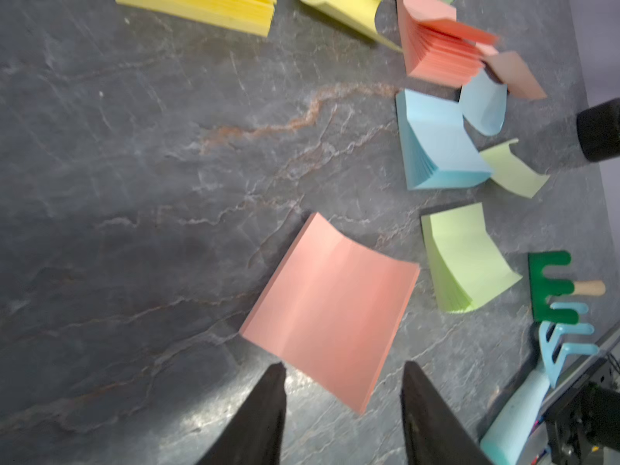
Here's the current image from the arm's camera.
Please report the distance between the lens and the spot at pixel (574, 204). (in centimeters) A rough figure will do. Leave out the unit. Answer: 36
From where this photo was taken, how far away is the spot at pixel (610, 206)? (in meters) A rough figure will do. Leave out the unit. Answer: 0.43
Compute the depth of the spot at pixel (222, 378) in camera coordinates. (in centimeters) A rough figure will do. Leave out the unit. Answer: 14
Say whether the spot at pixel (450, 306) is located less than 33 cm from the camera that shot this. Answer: yes
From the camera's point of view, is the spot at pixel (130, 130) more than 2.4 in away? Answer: yes
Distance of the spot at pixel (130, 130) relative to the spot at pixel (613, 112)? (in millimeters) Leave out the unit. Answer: 618
